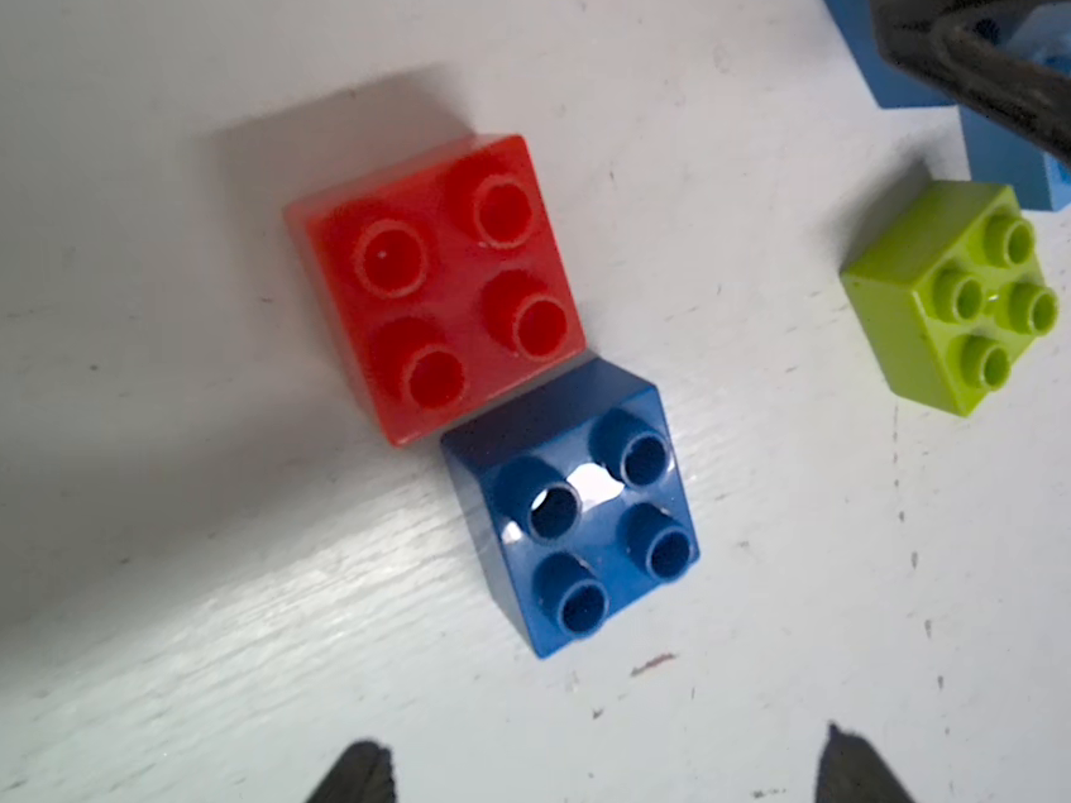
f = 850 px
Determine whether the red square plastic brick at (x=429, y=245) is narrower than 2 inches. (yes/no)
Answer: Yes
